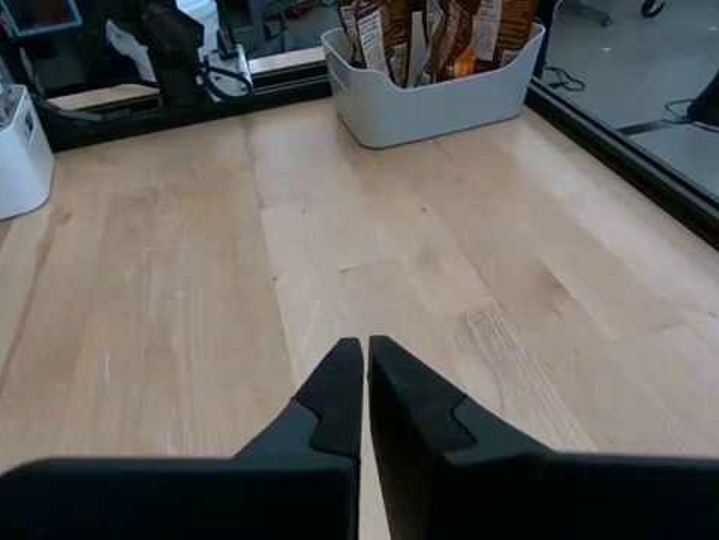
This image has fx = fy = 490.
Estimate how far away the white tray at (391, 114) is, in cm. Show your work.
Real span ≈ 19.5 cm
Edge pixels: (331, 89), (527, 84)
Apparent span = √((527 − 331)² + (89 − 84)²) = 196 px
Depth = focal length × real span / apparent span = 490 × 19.5 / 196 = 48.8 cm
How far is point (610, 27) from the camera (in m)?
2.967
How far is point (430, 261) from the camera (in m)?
0.354
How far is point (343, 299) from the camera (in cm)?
33.7
